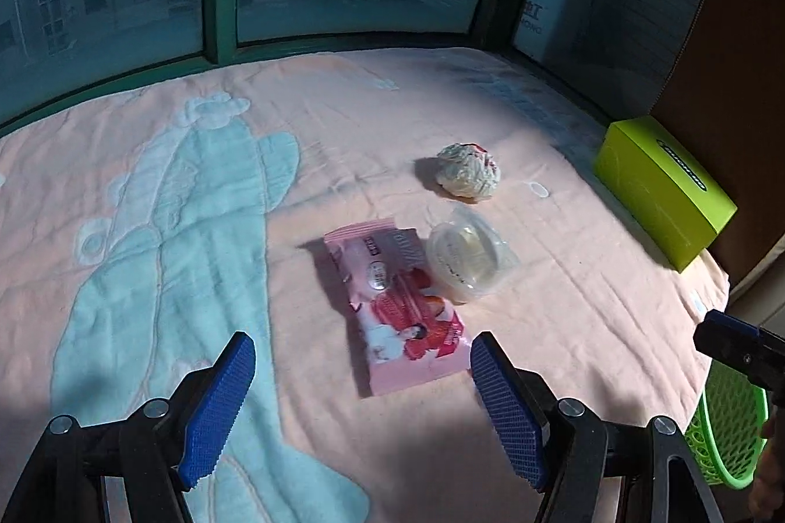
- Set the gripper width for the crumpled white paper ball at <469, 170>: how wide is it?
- 68 mm
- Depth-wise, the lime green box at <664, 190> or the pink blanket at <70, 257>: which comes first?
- the pink blanket
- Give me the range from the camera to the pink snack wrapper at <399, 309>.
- 247 mm
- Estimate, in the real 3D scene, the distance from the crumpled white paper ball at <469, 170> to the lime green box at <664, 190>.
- 279 mm
